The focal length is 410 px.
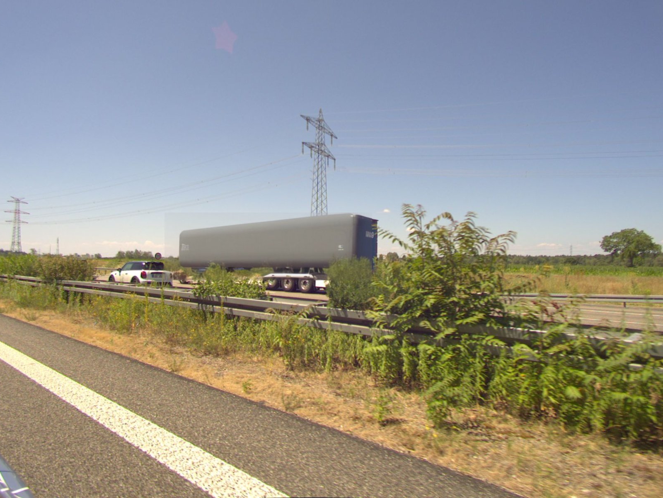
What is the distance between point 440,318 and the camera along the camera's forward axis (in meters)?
11.6

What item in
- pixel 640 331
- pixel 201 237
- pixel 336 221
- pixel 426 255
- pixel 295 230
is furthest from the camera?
pixel 201 237

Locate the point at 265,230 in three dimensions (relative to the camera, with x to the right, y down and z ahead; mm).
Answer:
(-3876, -1030, 24235)

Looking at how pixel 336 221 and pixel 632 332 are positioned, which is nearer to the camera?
pixel 632 332

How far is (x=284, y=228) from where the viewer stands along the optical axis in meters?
23.2

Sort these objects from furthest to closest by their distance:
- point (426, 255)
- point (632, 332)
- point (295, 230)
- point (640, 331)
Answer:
point (295, 230) > point (426, 255) > point (632, 332) > point (640, 331)

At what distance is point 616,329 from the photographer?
12.5 ft

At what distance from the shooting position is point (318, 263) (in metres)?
21.5

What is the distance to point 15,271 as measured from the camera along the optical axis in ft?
51.6

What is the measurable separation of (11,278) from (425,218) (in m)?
17.7

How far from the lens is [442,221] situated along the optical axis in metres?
4.45

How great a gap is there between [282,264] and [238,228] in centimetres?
458

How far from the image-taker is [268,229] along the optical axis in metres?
24.0

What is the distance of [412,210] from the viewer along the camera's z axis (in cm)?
513

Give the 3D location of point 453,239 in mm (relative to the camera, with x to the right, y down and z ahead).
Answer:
(1390, -112, 4772)

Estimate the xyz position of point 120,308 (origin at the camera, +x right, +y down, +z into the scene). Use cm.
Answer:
(-571, 156, 1098)

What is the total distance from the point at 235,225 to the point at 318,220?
651 centimetres

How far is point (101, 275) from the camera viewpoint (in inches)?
518

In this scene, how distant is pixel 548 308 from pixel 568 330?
0.71m

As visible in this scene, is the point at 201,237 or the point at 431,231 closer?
the point at 431,231

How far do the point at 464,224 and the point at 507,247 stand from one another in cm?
50

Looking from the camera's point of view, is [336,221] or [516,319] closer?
[516,319]

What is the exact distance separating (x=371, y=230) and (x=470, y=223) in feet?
50.3
